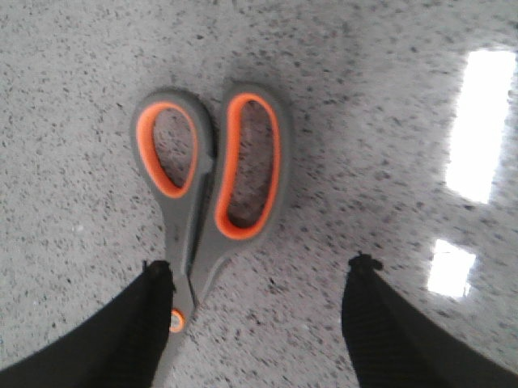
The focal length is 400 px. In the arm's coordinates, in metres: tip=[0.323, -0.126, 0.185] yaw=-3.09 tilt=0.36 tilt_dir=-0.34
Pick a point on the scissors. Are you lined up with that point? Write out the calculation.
Scissors: pixel (202, 234)
Spot straight below the gripper: (306, 220)
Offset right in the image ≈ -0.048 m
Offset up in the image ≈ -0.012 m
Image right, in the arm's axes = (cos(yaw), sin(yaw)) = (cos(-3.09), sin(-3.09)) = (-0.999, -0.052)
Image up, in the arm's axes = (-sin(yaw), cos(yaw)) = (0.052, -0.999)
Move = offset right × image right + offset up × image up = -0.048 × (-0.999, -0.052) + (-0.012) × (0.052, -0.999) = (0.047, 0.014) m
Target = tip + move = (0.323, -0.126) + (0.047, 0.014) = (0.370, -0.112) m
Distance to move = √(0.047² + 0.014²) = 0.049 m
Lined up (within 0.02 m)? 0.049 ≥ 0.02, so no
